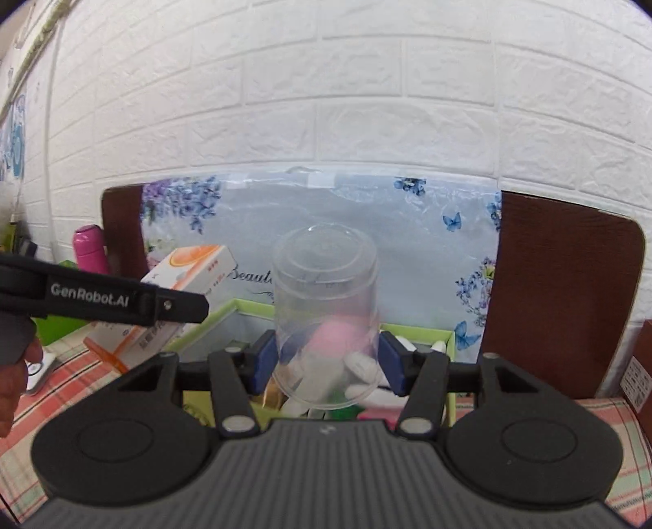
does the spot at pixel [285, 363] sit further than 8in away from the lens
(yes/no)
No
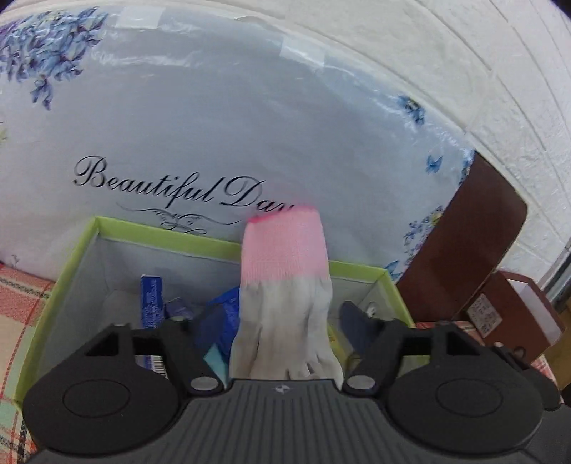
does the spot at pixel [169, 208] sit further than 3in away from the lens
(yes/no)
Yes
